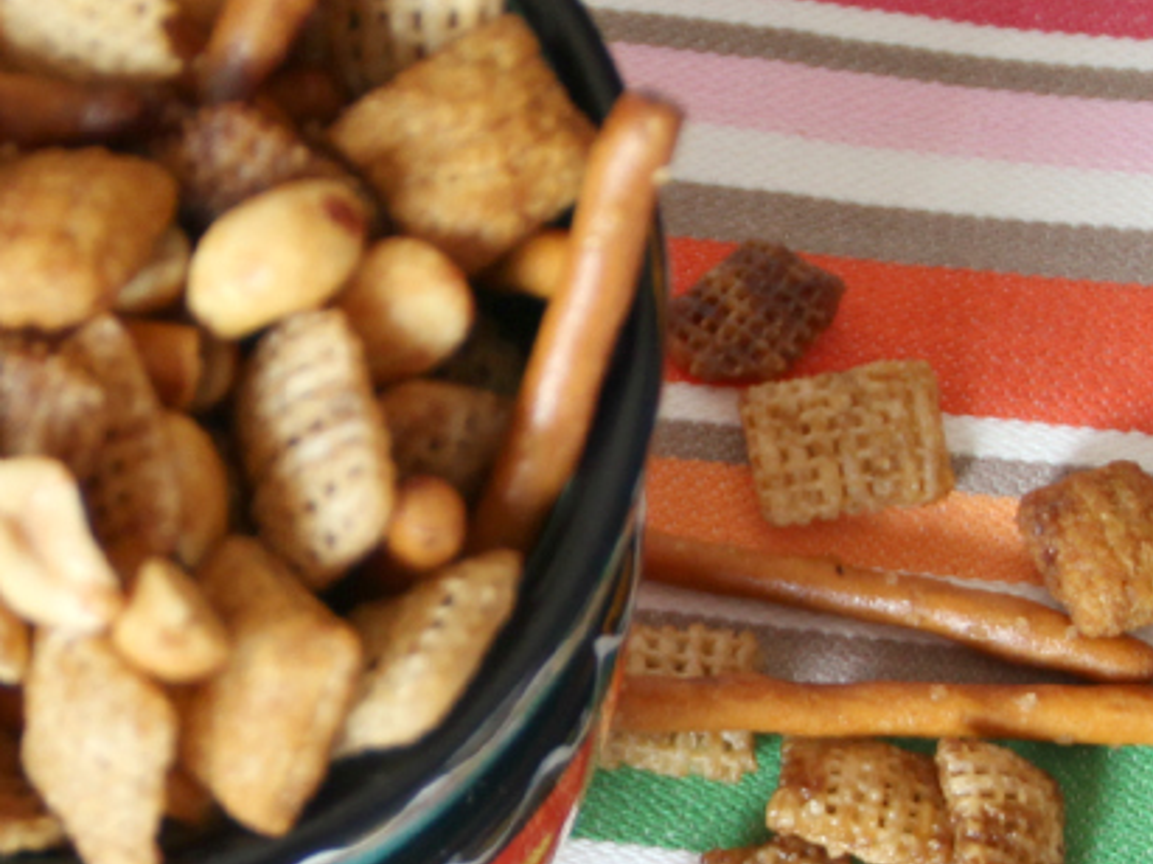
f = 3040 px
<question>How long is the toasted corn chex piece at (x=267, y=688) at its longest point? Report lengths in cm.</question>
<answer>That's around 2.1 cm.</answer>
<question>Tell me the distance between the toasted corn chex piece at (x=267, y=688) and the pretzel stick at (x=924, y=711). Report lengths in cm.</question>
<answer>roughly 11.9 cm</answer>
